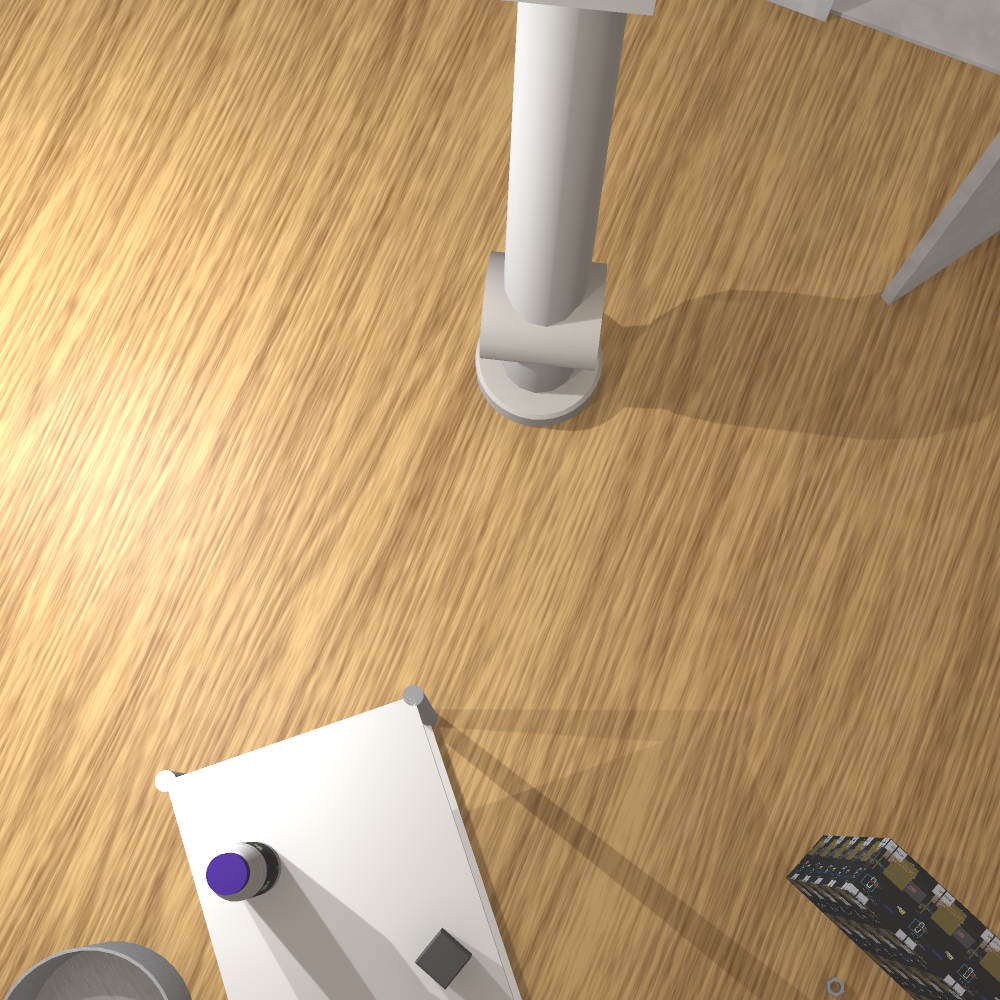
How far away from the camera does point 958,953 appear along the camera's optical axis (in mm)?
1144

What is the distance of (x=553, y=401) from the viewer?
1475 millimetres

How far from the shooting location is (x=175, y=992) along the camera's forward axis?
1.325 metres

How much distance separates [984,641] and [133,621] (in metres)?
0.882

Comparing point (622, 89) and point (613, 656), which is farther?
point (622, 89)

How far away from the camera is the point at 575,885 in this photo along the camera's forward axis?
55.10 inches

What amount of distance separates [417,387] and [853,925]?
695 mm

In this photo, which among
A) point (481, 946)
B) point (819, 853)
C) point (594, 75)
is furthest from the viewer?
point (819, 853)

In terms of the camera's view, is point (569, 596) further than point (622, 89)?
No

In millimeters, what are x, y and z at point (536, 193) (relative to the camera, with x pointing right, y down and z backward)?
(30, -249, -1140)

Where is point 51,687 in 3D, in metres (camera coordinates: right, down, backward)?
(-0.461, 0.193, -1.443)

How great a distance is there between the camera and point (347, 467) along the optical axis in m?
1.495

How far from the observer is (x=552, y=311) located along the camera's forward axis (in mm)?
1284

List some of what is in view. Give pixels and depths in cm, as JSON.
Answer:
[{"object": "cube", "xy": [443, 958], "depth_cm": 110.2}]

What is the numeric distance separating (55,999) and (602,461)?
30.23 inches

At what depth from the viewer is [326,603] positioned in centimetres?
146.2

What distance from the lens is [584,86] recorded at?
40.48 inches

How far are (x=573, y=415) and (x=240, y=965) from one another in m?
0.658
